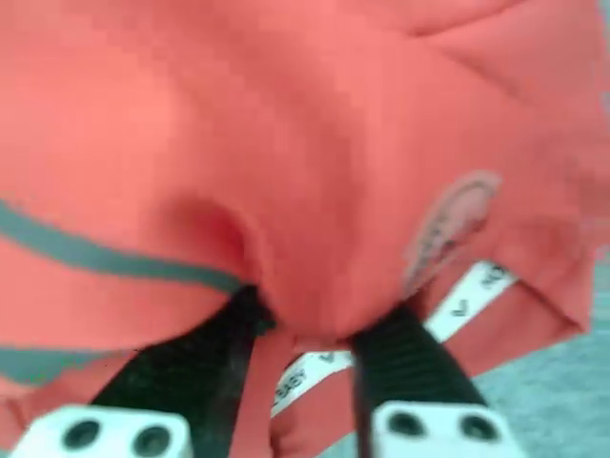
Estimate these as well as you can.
Question: Give the depth of the red shirt at <286, 144> relative to the camera.
A) 100mm B) 198mm
Answer: A) 100mm

Question: How far is the spot at pixel <363, 335> from where the picture was taken?
A) 103mm B) 448mm C) 932mm D) 215mm
Answer: A) 103mm

Question: i need the depth for the white neck label at <467, 297>
A) 62mm B) 118mm
Answer: B) 118mm

